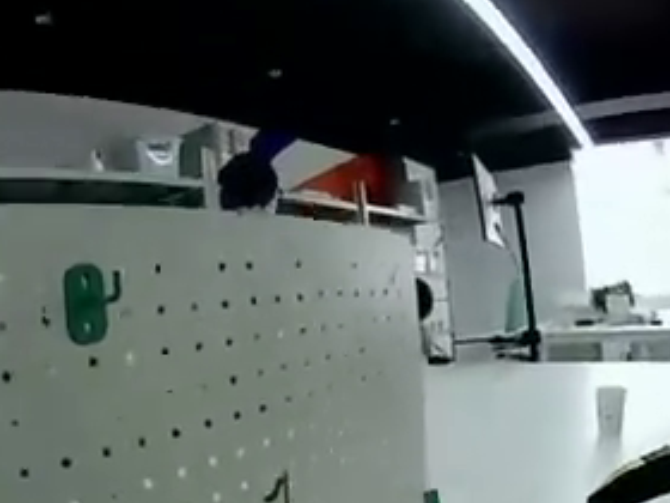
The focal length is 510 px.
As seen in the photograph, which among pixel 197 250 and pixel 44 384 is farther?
pixel 197 250

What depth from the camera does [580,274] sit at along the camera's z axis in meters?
5.241

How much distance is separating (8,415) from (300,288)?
9.50 inches

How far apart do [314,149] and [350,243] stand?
4.203 m

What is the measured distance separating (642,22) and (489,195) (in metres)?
2.643

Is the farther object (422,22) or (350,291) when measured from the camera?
(422,22)

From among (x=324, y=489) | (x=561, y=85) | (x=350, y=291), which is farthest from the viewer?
(x=561, y=85)

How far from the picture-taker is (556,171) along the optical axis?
5.564 metres

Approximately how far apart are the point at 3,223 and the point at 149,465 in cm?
16.5

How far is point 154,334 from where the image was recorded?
0.947ft

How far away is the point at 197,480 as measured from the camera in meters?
0.294

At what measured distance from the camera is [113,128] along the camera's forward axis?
2991mm

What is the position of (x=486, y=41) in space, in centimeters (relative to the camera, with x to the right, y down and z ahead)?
(119.5, -168.3, 362.6)

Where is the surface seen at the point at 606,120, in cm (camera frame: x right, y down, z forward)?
(306.4, -162.4, 505.9)

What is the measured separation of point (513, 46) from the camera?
2.995 metres

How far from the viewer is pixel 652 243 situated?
4853 mm

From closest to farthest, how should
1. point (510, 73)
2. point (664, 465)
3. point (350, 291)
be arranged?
point (664, 465) → point (350, 291) → point (510, 73)

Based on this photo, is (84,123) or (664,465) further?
(84,123)

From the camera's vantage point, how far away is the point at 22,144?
8.153 feet

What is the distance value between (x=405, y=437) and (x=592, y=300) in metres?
3.793

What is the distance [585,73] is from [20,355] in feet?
16.156

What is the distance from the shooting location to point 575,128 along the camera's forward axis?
460.2cm

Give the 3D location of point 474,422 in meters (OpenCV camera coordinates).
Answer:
(0.336, 0.386, 1.109)
